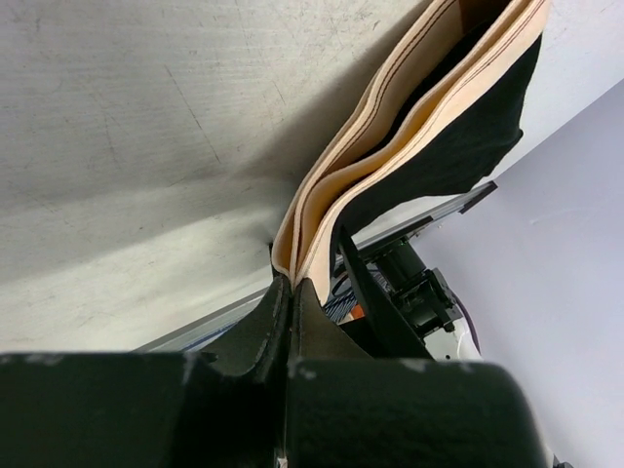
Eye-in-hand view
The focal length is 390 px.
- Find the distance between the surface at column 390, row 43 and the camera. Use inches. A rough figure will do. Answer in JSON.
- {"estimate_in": 5}
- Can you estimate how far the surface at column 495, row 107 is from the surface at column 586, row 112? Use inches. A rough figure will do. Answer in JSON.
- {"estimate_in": 22}
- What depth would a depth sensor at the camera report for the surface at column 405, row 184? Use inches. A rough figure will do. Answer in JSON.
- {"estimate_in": 10}
